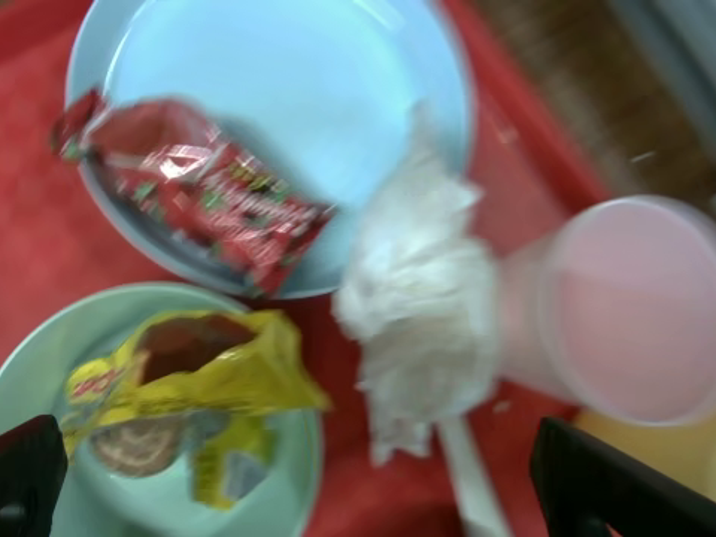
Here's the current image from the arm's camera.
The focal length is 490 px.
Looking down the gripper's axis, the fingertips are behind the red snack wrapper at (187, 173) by 120 mm.
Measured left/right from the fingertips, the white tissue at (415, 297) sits 42 mm to the right.
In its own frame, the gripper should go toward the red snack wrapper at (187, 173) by 46 mm to the left and 22 mm up.
